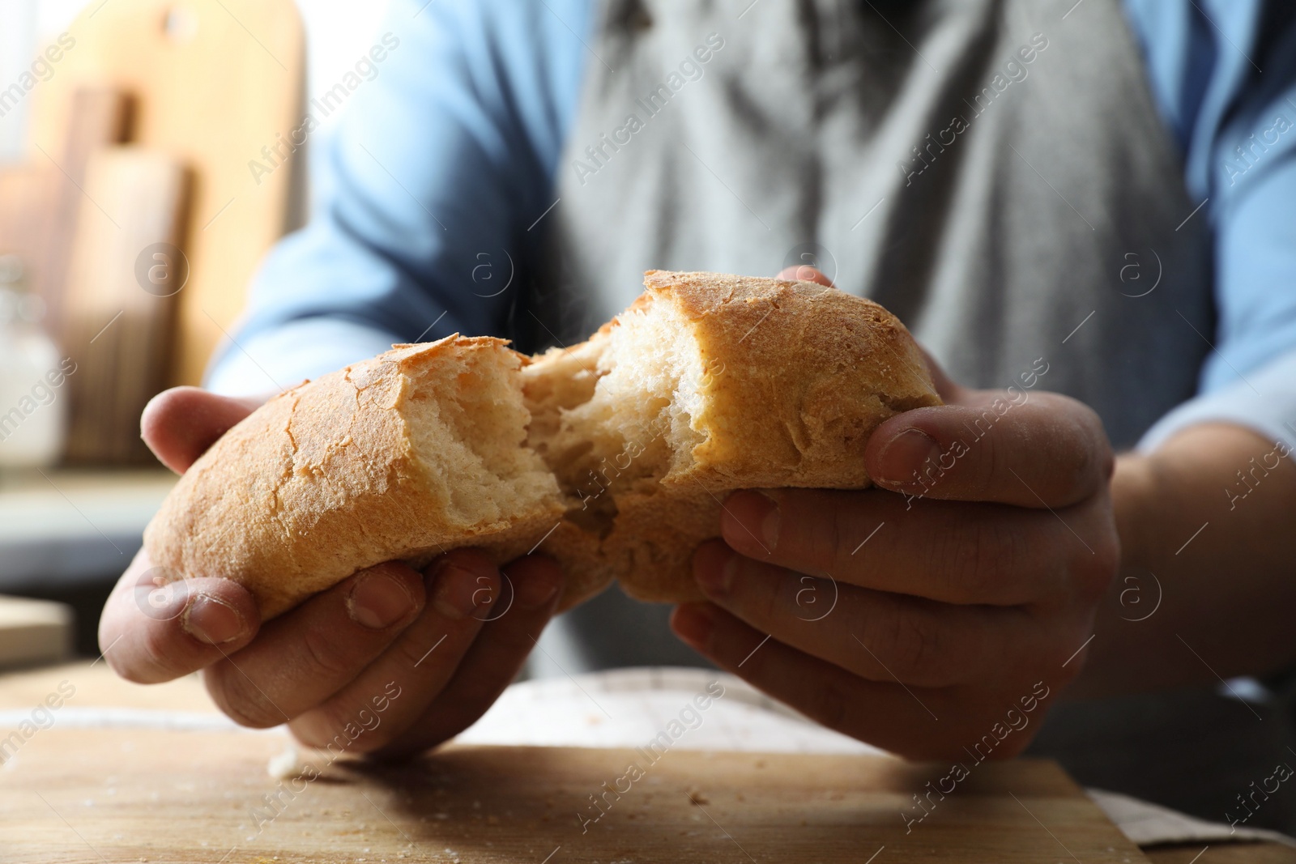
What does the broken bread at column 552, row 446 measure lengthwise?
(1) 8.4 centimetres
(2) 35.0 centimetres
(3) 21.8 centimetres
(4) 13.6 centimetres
3

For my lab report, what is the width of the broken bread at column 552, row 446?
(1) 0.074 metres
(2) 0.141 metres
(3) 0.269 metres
1

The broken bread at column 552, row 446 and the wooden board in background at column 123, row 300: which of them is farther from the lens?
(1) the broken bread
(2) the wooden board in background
2

